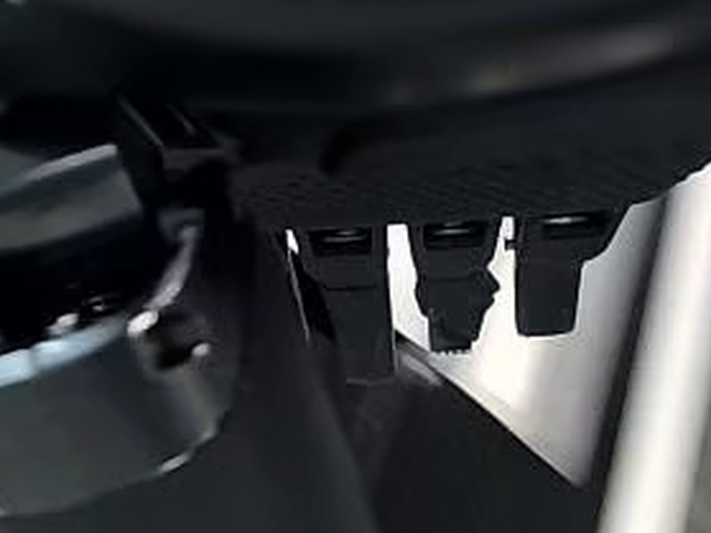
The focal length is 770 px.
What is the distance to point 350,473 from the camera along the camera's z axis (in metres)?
0.086

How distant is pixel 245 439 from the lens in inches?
2.77

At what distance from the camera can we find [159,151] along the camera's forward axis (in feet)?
0.207

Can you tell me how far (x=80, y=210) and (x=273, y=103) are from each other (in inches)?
0.67

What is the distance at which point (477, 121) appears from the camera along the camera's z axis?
63 millimetres

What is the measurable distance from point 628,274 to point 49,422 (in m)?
0.567

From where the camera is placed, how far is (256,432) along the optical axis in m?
0.071

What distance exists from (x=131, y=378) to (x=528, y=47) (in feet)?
0.125

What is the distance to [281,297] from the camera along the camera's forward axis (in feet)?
0.249

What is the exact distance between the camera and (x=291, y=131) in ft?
0.210

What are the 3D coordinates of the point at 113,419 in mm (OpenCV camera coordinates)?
(-20, 13, 63)

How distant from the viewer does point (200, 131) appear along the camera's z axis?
6.3cm

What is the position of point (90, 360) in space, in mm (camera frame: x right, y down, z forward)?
(-21, 7, 60)

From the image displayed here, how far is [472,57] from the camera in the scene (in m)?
0.056

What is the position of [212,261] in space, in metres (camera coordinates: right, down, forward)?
(-0.012, 0.000, 0.066)
